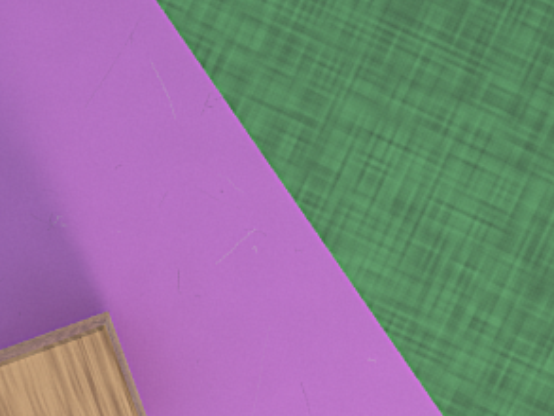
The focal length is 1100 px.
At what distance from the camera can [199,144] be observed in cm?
32.1

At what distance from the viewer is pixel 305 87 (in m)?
0.325

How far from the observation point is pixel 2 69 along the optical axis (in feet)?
1.028

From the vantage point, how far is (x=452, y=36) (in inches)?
13.00

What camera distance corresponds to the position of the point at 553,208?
1.097ft

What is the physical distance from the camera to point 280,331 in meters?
0.324

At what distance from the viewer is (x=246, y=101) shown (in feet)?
1.059

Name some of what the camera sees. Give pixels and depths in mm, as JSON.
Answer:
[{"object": "cube", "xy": [63, 409], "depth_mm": 279}]
